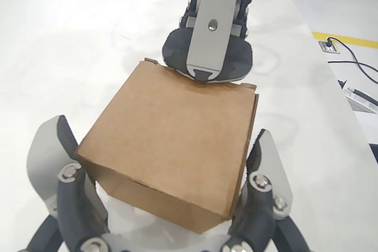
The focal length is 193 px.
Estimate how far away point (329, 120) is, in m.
0.21
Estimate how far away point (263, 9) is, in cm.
35.5
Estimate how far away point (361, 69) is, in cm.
113.7
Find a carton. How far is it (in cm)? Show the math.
Pixel: (180, 119)
Edge pixels: (92, 126), (244, 163)
Apparent size = sqrt((244 - 92)^2 + (163 - 126)^2) = 156 px
True size: about 8.7 cm
Distance from the camera = focal length * true size / apparent size = 193 * 8.7 / 156 = 10.8 cm
